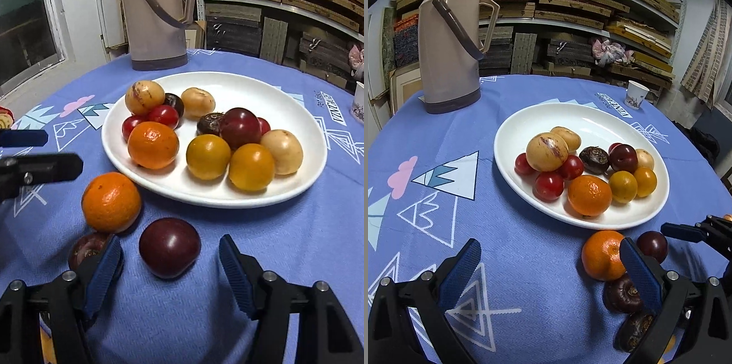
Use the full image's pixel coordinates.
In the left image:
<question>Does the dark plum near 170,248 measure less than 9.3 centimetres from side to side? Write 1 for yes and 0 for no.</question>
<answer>1</answer>
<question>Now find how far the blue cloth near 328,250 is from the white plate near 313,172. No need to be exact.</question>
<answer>approximately 7 centimetres</answer>
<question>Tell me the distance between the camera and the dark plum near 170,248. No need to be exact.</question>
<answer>approximately 11 centimetres</answer>
